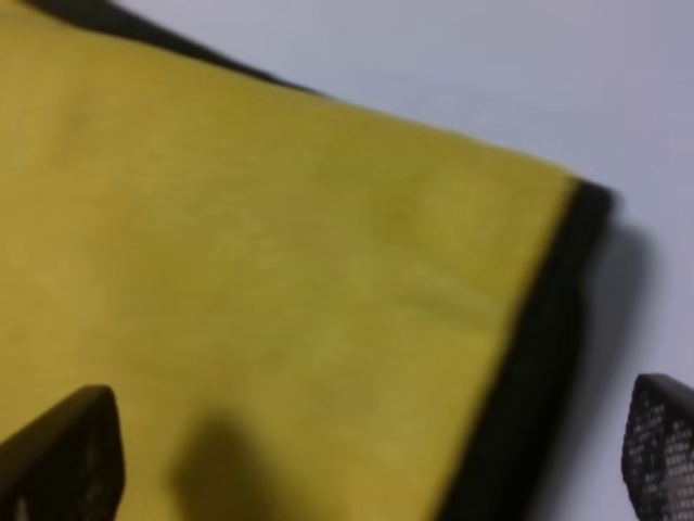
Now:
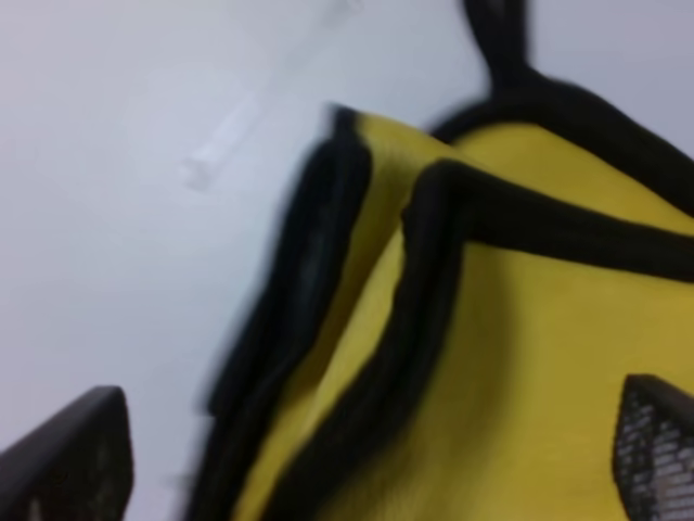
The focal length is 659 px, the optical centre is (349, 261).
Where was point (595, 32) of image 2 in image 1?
out of view
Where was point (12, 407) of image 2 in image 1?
out of view
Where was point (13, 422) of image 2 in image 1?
out of view
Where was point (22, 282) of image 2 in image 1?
out of view
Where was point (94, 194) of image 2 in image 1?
out of view
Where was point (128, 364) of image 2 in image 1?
out of view
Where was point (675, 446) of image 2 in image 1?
on the gripper
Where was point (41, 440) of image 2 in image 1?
on the gripper
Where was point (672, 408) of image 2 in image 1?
on the gripper
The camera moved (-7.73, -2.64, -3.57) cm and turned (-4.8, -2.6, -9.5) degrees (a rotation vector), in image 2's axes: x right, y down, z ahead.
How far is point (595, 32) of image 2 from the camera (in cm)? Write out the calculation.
In image 1: out of view, so can't triangulate
Estimated depth ≈ 20.7 cm
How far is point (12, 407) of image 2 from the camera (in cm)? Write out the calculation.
In image 1: out of view, so can't triangulate
Estimated depth ≈ 23.5 cm
